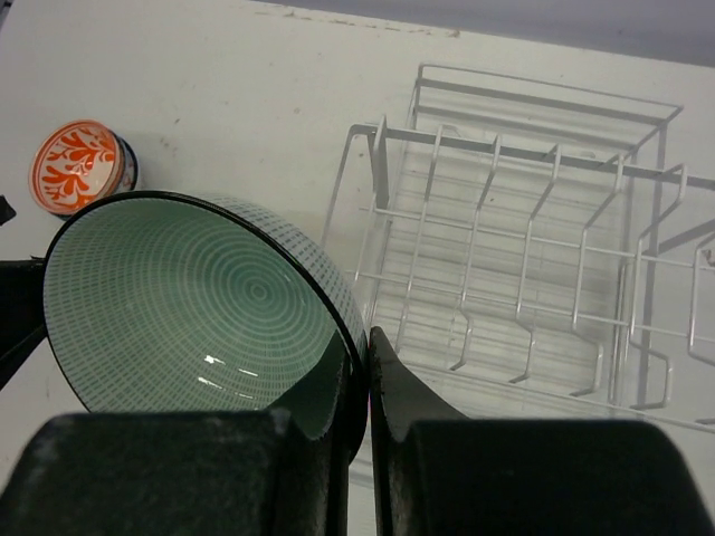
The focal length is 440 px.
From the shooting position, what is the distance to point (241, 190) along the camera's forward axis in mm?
566

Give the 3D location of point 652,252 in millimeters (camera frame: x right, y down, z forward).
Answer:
(343, -26, 520)

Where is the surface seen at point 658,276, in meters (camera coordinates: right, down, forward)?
(0.345, 0.002, 0.514)

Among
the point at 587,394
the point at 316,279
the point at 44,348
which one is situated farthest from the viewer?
the point at 44,348

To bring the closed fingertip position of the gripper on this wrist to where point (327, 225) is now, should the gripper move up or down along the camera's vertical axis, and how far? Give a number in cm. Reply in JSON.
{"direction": "up", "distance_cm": 8.0}

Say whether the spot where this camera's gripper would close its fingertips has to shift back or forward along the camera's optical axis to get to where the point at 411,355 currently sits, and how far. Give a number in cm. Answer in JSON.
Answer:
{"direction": "forward", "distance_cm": 36.1}

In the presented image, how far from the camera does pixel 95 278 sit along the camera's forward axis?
15.1 centimetres

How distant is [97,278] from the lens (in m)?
0.15

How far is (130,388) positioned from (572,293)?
48.5 cm

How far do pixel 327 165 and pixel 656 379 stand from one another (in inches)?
18.24

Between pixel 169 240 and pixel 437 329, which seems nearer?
pixel 169 240

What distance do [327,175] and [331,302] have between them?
47.3cm

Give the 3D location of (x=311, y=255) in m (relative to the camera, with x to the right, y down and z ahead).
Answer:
(-0.015, -0.005, 0.121)

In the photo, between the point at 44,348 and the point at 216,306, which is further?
the point at 44,348

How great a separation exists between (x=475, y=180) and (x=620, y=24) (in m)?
0.29

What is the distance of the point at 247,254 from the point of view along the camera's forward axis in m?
0.16

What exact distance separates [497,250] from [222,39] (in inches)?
18.98

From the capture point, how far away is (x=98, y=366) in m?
0.16

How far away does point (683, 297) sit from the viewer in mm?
507

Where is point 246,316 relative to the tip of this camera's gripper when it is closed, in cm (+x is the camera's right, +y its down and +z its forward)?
(-4.7, -0.1, 2.9)

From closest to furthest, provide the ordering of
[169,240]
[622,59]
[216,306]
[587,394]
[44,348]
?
[169,240], [216,306], [587,394], [44,348], [622,59]

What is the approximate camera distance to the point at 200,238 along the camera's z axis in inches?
6.14

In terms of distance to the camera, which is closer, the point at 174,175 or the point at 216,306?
the point at 216,306

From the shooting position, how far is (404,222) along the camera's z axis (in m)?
0.54

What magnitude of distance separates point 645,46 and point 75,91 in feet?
2.59

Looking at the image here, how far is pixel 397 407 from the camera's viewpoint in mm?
81

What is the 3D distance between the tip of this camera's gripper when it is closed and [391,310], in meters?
0.38
